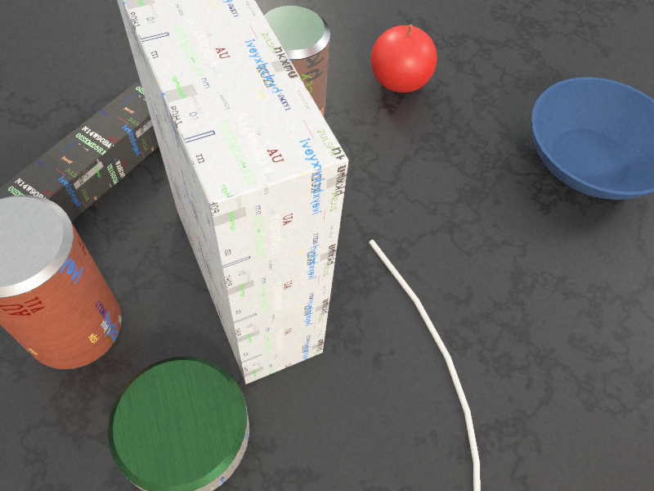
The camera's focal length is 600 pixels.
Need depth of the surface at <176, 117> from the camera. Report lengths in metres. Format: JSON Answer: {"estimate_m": 0.250}
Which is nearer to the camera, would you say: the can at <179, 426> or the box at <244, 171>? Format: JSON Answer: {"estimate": "box"}
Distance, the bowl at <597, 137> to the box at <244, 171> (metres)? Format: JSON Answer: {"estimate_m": 0.425}
